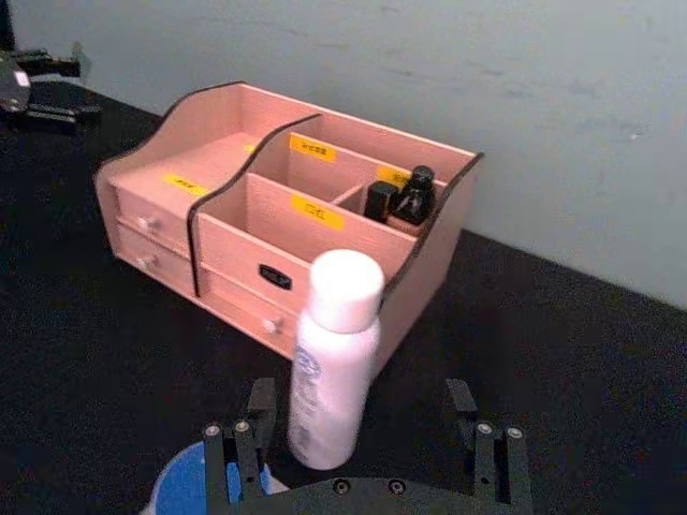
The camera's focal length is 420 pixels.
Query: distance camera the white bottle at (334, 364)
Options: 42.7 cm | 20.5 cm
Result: 20.5 cm
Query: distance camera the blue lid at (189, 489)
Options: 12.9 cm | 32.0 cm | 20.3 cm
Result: 20.3 cm
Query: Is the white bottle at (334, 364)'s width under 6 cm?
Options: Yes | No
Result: Yes
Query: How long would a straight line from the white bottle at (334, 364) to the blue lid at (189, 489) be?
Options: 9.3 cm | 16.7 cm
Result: 9.3 cm
